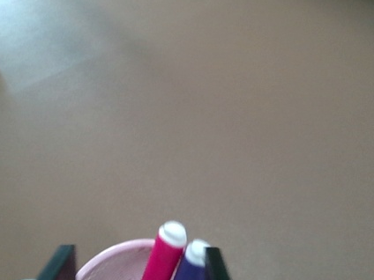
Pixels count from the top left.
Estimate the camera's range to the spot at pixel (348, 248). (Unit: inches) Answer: 11.2 inches
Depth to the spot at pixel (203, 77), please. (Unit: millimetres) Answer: 436 millimetres
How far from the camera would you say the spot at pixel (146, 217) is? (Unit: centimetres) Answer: 31.1 centimetres
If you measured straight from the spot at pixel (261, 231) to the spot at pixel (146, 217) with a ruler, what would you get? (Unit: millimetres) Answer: 102 millimetres
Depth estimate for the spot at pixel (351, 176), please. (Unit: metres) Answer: 0.329 metres
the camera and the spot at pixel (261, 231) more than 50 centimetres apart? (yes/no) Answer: no
